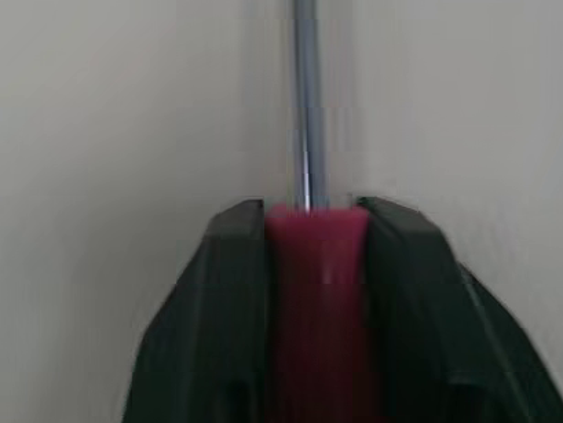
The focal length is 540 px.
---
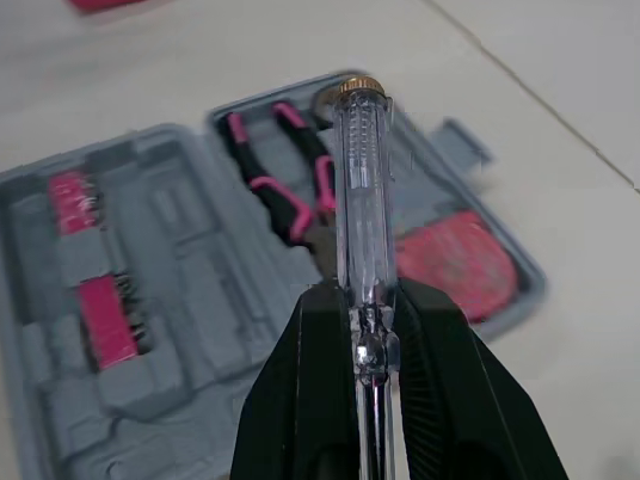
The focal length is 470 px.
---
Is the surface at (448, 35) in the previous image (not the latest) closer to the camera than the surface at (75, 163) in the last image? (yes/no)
yes
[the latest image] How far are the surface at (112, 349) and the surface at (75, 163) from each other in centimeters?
11.9
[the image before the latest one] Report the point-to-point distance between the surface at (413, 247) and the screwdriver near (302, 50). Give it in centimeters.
4.7
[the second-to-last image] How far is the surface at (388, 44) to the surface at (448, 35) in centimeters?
1.3
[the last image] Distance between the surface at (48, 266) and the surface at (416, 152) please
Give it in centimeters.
21.3
